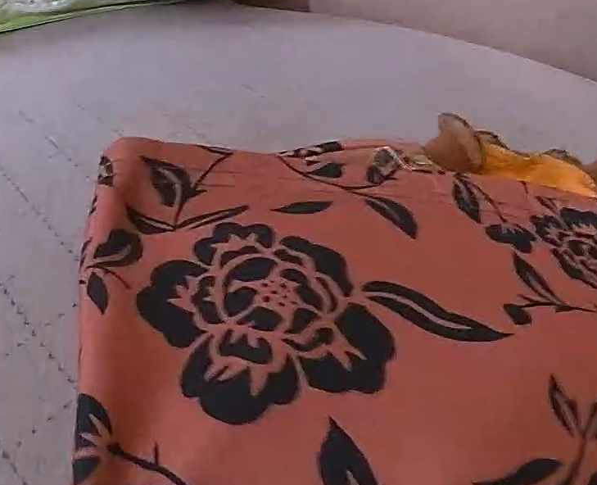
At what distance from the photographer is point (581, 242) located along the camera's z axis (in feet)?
0.741

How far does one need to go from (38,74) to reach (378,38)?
0.321 m

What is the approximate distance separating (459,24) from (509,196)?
0.425m

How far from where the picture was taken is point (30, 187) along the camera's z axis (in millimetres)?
237

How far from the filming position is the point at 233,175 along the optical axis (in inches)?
8.05

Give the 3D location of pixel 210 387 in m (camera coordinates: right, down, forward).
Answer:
(-0.024, 0.039, 0.131)

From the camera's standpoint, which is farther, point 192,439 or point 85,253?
point 85,253

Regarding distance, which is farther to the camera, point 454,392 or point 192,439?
point 454,392

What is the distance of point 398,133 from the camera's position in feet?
1.058

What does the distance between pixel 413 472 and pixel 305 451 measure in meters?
0.030

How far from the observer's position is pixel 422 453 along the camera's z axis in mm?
126

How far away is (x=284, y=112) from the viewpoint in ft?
1.054

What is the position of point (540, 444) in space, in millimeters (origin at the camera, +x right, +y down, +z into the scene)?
(76, 57, 132)

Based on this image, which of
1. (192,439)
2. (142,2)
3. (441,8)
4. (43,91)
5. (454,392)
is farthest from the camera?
(441,8)

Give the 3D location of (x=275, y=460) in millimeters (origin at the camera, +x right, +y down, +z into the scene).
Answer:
(-6, 55, 119)

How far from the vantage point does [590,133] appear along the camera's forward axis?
0.412 meters

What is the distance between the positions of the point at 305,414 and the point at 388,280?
6.2 centimetres

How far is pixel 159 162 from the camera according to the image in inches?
7.76

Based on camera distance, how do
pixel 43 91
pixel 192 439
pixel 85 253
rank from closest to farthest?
1. pixel 192 439
2. pixel 85 253
3. pixel 43 91

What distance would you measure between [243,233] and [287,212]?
2.1cm

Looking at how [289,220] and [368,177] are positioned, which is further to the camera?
[368,177]

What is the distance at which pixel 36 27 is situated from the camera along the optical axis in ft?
1.379

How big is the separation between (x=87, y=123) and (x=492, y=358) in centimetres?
26.2
